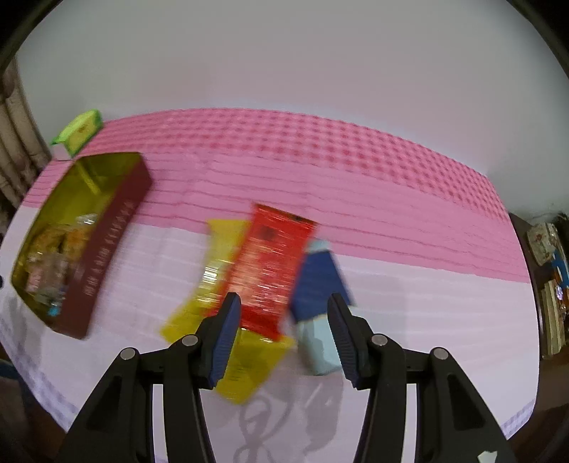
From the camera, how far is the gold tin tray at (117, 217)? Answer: 7.5 inches
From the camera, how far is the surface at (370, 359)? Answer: 2.6 inches
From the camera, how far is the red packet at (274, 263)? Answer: 6.8 inches
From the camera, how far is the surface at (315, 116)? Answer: 14.4 inches
